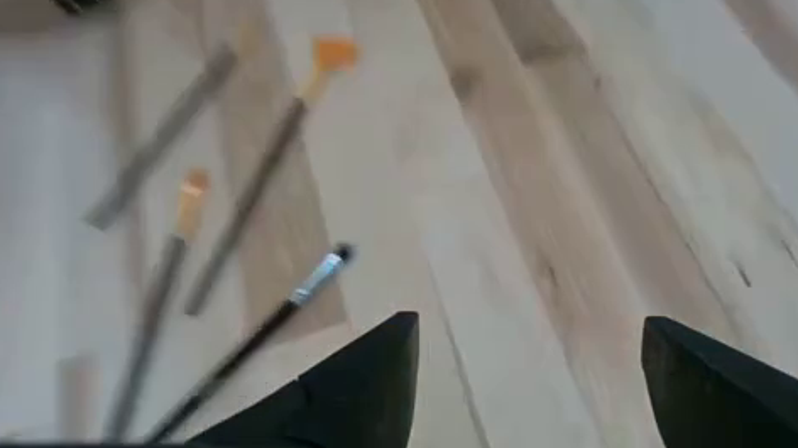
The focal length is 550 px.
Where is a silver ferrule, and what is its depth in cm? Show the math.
Position in the image: (330, 266)
Opposite edges: (296, 303), (338, 257)
Apparent size = sqrt((338 - 296)^2 + (303 - 257)^2) = 62 px
True size: about 3.0 cm
Distance = focal length * true size / apparent size = 550 * 3.0 / 62 = 26.6 cm
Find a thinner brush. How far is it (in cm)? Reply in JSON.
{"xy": [190, 200], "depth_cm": 28.9}
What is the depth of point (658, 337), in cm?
9.8
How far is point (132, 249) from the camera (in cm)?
27.8
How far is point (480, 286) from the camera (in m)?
0.260
